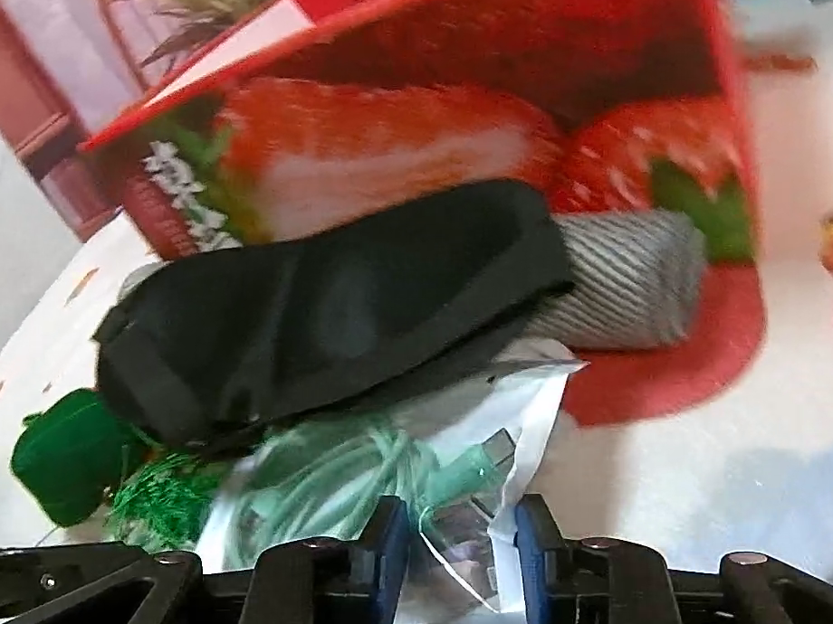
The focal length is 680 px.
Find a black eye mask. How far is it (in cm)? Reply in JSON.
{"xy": [384, 307], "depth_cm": 23.4}
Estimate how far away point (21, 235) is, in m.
1.073
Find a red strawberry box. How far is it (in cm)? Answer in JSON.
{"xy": [545, 34], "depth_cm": 19.2}
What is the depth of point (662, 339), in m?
0.212
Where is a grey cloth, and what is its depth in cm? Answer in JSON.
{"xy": [640, 267], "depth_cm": 19.9}
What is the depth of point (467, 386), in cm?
18.7
